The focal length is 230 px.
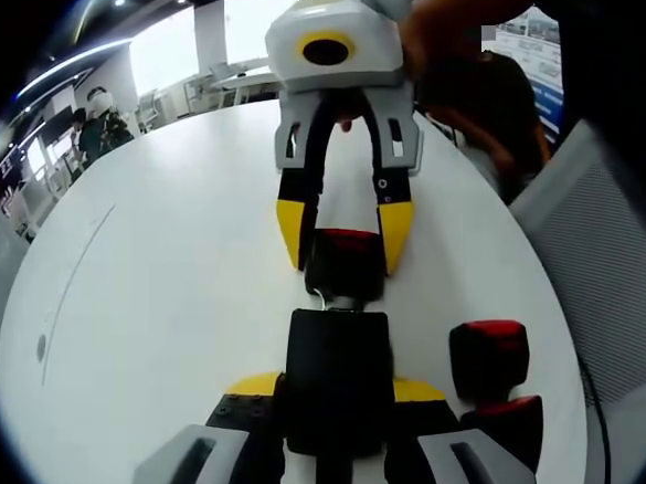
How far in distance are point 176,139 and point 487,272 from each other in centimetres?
58.6

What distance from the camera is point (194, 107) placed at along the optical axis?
318.5 cm

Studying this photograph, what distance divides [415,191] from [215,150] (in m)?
0.300

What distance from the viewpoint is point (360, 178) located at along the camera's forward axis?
24.9 centimetres

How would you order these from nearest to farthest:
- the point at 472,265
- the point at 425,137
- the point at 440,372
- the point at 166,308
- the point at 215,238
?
the point at 440,372 → the point at 166,308 → the point at 472,265 → the point at 215,238 → the point at 425,137

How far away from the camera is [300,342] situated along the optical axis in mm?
100

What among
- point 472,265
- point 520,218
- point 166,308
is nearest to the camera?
point 166,308

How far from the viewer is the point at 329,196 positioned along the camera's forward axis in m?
0.227

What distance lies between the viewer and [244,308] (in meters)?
0.147

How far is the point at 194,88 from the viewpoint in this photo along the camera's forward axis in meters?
2.937

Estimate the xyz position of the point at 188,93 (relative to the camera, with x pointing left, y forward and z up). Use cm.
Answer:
(234.9, 297.4, 265.2)

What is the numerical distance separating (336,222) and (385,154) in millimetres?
81

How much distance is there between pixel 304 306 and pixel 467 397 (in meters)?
0.122

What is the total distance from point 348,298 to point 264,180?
0.172 meters

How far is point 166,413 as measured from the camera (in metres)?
0.094

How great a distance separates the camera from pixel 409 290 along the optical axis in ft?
0.507

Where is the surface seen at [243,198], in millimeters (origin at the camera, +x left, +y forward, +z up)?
(82, 230, 46)

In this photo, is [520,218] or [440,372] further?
[520,218]

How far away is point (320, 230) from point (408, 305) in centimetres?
7.8

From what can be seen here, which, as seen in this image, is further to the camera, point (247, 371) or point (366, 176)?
point (366, 176)

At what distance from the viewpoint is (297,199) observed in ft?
0.501

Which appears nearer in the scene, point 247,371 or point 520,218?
point 247,371

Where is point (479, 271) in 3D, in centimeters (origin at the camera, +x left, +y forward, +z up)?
(-13.2, 16.4, -2.2)
